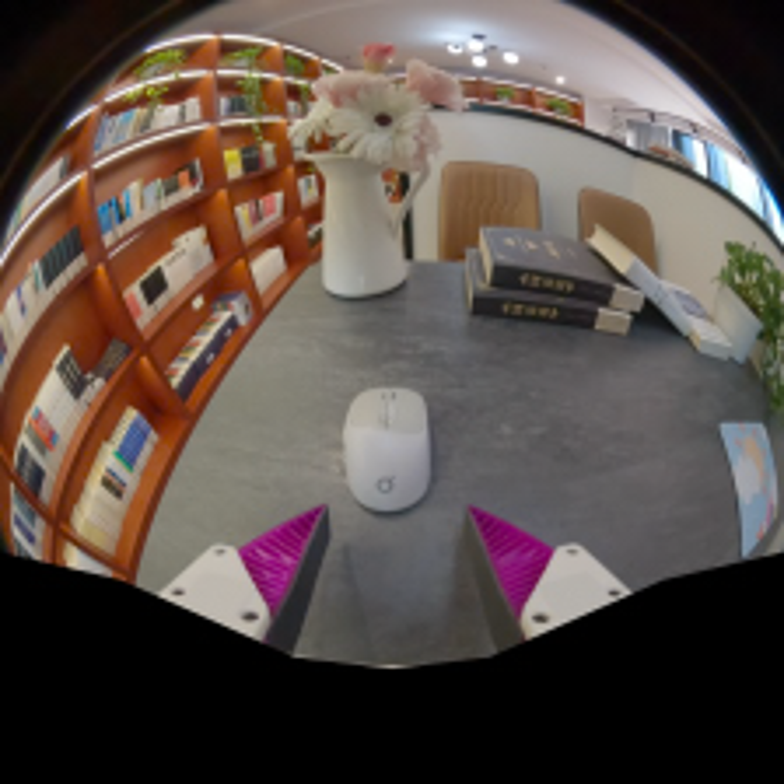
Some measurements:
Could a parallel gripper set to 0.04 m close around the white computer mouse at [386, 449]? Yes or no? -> No.
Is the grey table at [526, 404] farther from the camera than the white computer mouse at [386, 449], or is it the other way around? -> The grey table.
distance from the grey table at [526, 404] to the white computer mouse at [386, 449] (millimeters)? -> 144 mm.
